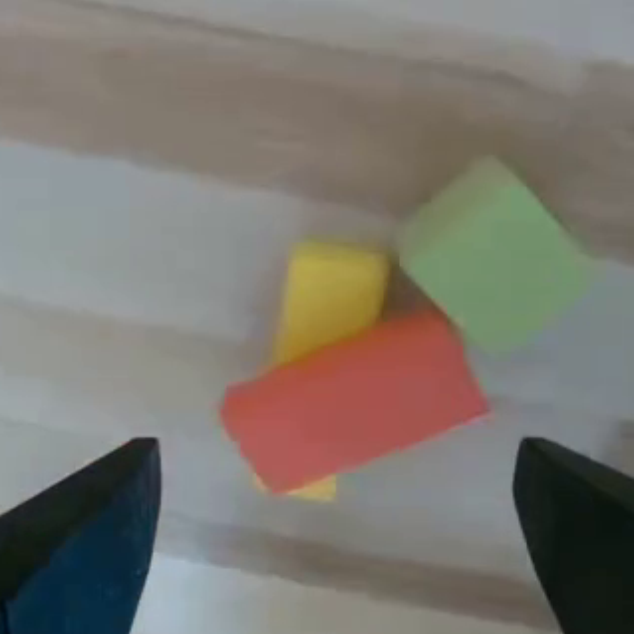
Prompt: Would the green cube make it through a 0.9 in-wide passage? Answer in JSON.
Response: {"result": false}

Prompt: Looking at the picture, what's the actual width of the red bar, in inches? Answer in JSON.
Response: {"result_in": 1.2}

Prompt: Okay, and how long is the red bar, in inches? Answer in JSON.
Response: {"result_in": 2.4}

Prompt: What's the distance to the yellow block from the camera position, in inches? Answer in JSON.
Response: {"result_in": 6.5}

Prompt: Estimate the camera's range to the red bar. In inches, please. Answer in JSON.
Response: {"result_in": 6.3}

